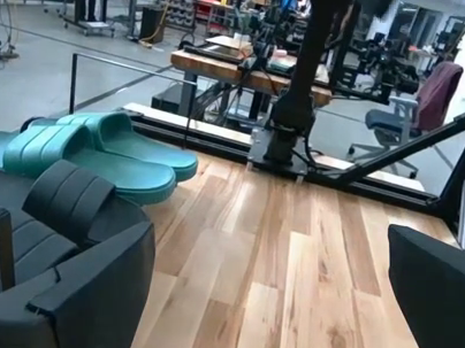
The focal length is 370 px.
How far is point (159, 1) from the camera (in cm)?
489.9
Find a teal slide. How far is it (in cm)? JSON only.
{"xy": [20, 153], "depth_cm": 44.7}
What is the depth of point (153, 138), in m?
0.805
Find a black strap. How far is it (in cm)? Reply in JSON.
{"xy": [69, 195], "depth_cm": 37.9}
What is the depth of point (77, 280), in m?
0.069
